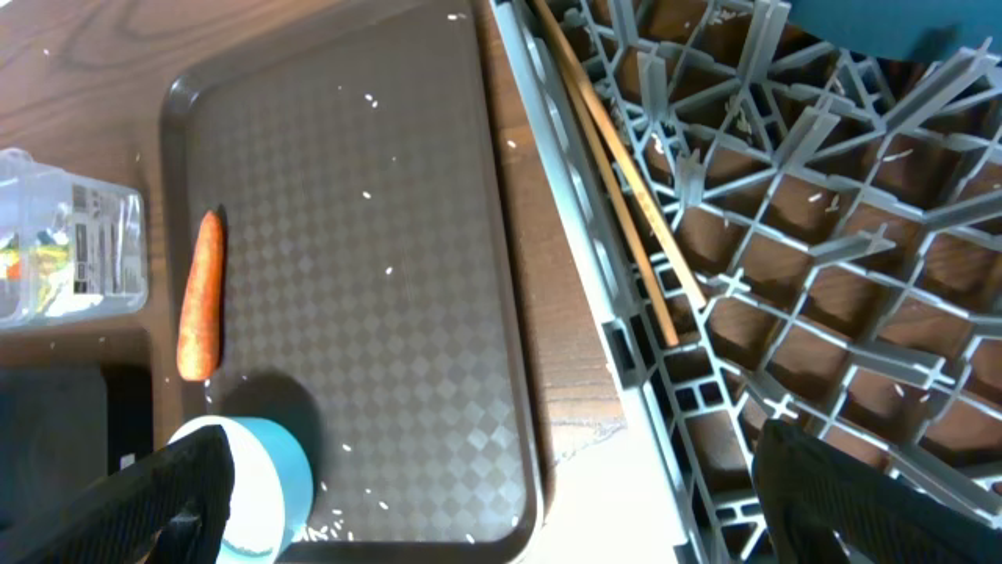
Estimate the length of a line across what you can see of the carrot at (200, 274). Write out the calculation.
Actual span ≈ 13.1 cm
Endpoints: (197, 380), (203, 217)
Span in pixels = √((203 - 197)² + (380 - 217)²) = 163 px
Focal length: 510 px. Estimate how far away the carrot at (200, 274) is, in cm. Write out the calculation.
Depth = focal length · actual span / span in pixels = 510 · 13.1 / 163 = 41.0 cm
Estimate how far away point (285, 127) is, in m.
0.406
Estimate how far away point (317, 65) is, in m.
0.399
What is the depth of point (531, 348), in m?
0.332
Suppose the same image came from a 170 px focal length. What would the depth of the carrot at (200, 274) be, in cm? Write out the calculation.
Depth = focal length · actual span / span in pixels = 170 · 13.1 / 163 = 13.7 cm
